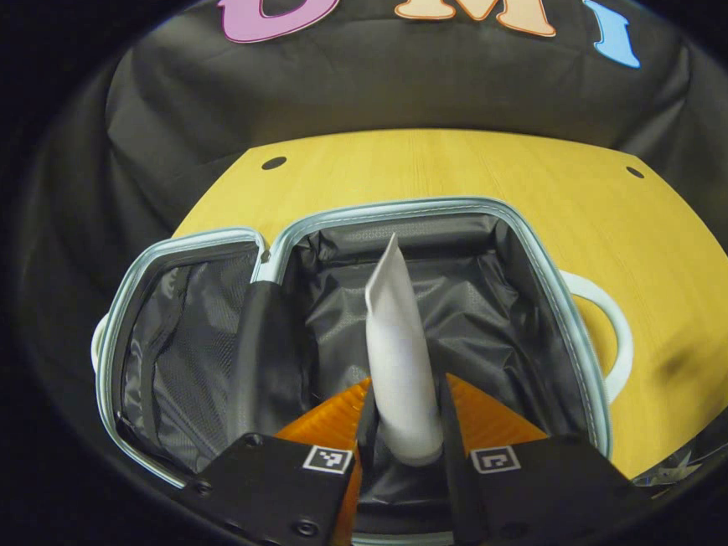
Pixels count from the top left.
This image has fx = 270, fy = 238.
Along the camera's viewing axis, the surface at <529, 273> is 0.18 meters out.
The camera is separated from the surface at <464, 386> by 0.11 meters.
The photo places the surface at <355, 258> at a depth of 0.26 meters.
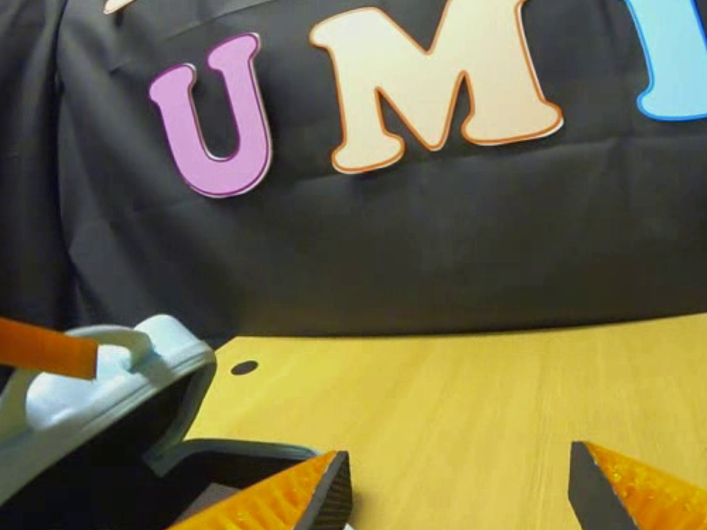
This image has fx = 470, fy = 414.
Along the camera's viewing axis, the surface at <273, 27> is 0.73 meters out.
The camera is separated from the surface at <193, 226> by 0.89 meters.
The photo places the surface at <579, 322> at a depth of 0.68 meters.
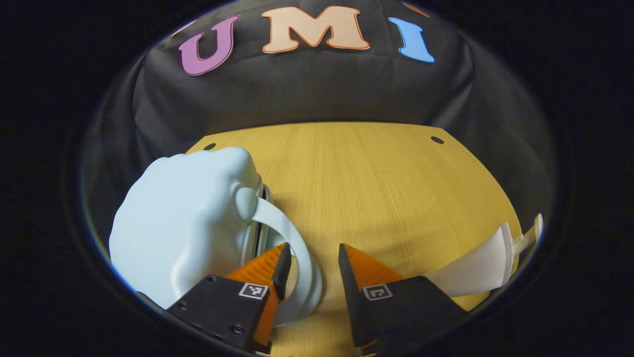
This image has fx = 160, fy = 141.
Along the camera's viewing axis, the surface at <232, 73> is 0.36 meters out.
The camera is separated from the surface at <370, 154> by 0.38 meters.
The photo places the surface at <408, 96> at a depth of 0.45 meters.
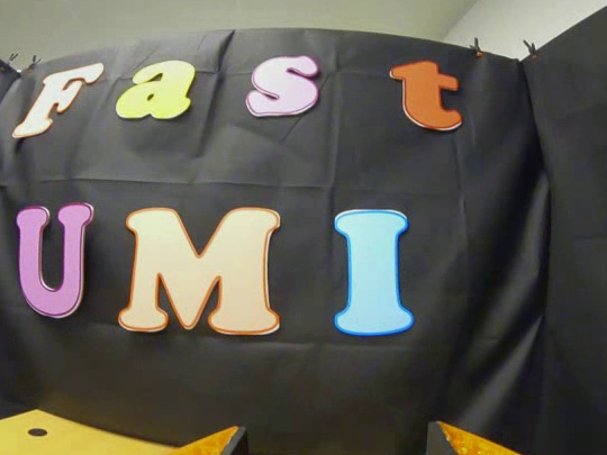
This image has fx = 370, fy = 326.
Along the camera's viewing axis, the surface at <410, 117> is 0.95 meters out.
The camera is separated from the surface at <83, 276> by 0.77 meters.
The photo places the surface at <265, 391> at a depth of 0.72 meters.
